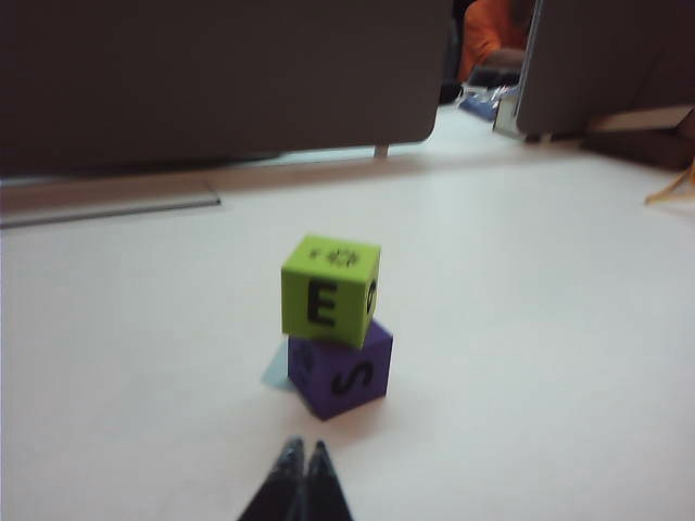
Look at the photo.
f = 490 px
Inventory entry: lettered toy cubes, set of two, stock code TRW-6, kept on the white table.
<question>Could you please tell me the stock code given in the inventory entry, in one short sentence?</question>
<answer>The stock code is TRW-6.</answer>
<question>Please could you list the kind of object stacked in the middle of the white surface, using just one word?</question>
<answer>Blocks</answer>
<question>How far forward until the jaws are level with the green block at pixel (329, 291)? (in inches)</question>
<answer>7 inches</answer>
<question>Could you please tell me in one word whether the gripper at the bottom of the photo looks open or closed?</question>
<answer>Closed</answer>
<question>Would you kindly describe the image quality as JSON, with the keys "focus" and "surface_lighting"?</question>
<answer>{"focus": "slightly soft", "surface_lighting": "bright"}</answer>
